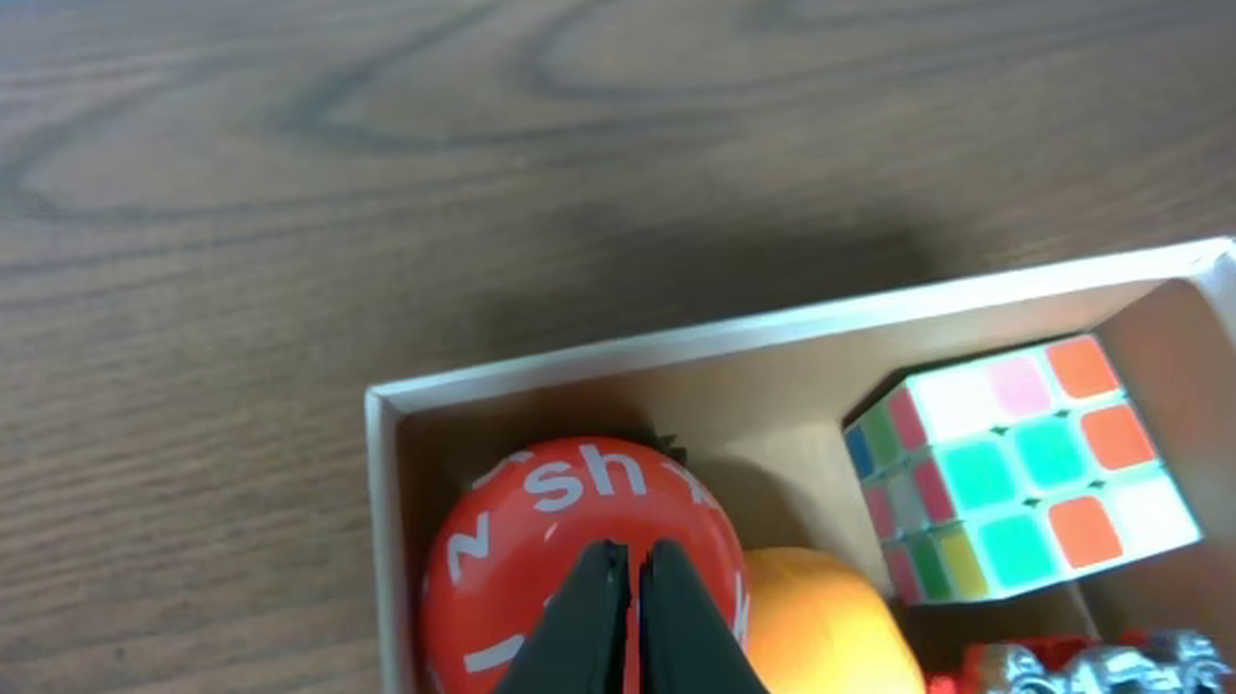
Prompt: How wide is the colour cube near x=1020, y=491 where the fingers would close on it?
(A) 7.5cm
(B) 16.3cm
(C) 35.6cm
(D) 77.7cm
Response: A

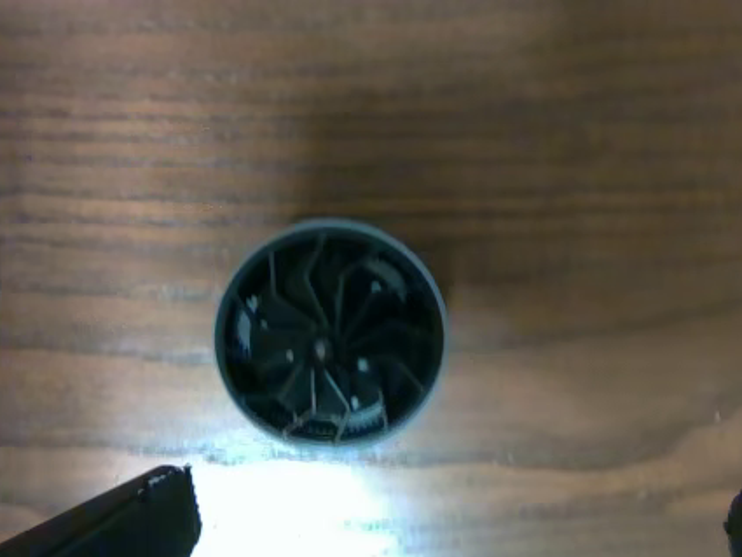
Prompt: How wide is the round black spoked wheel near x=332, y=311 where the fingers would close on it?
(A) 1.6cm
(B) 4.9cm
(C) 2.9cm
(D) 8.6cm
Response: B

